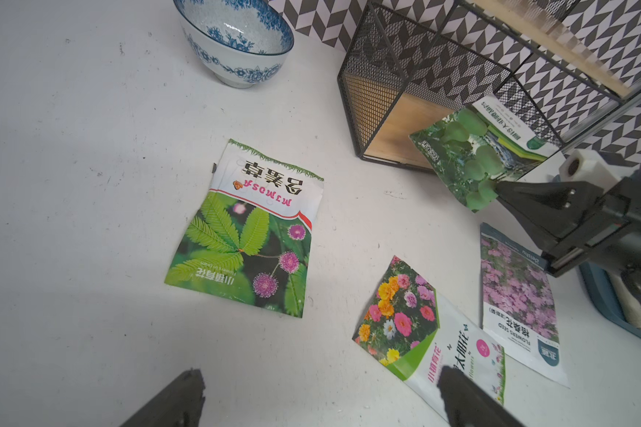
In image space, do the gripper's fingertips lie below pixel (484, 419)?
no
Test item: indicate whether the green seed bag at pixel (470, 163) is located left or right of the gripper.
right
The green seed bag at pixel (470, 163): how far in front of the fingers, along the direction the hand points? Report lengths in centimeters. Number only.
23.2
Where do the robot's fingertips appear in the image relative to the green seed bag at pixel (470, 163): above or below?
below
